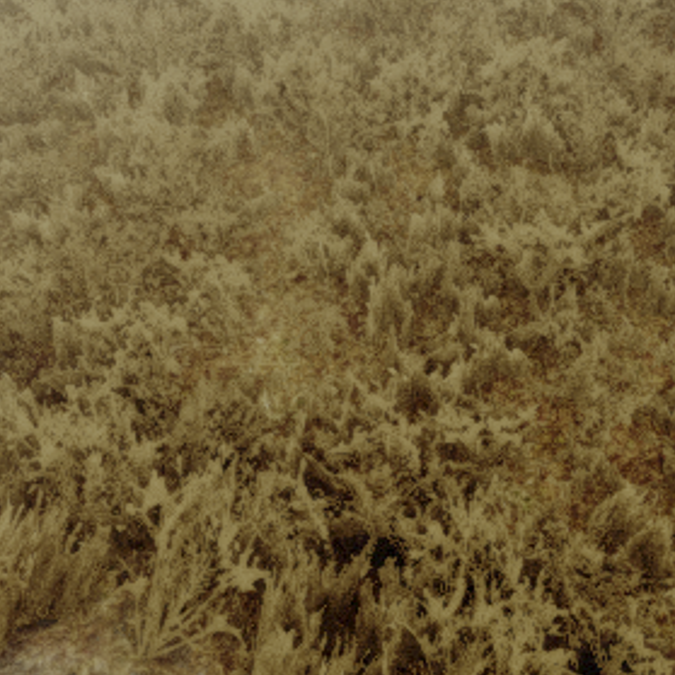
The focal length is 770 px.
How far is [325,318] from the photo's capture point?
418 centimetres

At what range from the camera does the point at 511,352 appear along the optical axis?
430 cm

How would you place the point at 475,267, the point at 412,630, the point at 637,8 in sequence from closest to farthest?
the point at 412,630 < the point at 475,267 < the point at 637,8

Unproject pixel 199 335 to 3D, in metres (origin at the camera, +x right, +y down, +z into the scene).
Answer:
(-0.78, -0.06, 4.57)

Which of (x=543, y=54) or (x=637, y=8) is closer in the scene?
(x=543, y=54)

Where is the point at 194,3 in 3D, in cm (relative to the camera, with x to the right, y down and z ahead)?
(-114, -267, 581)

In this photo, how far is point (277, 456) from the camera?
3.97m

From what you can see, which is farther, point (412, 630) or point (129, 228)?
point (129, 228)

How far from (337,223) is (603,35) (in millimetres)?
2765

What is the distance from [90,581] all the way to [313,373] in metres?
1.46

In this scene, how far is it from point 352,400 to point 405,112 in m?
2.16

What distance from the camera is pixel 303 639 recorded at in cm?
346

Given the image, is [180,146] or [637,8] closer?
[180,146]

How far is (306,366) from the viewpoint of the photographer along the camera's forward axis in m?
4.40

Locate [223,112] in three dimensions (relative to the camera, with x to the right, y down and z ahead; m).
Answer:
(-0.85, -1.70, 5.59)

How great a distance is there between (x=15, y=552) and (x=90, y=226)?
2.09m

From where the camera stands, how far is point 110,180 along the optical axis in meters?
5.10

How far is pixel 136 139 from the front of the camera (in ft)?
16.7

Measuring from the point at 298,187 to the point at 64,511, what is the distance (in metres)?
2.53

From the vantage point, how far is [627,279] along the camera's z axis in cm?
412

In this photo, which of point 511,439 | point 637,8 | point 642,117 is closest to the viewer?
point 511,439

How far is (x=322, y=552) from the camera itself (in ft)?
12.7

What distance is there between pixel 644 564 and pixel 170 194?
10.5 feet
